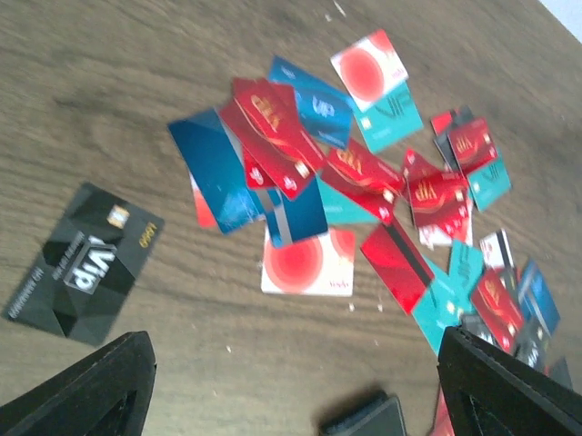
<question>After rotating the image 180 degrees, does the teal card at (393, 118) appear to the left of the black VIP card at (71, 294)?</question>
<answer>yes</answer>
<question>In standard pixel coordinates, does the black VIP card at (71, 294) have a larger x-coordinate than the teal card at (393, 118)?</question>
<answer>no</answer>
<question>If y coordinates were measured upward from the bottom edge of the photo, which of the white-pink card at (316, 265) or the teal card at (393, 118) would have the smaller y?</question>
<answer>the white-pink card</answer>
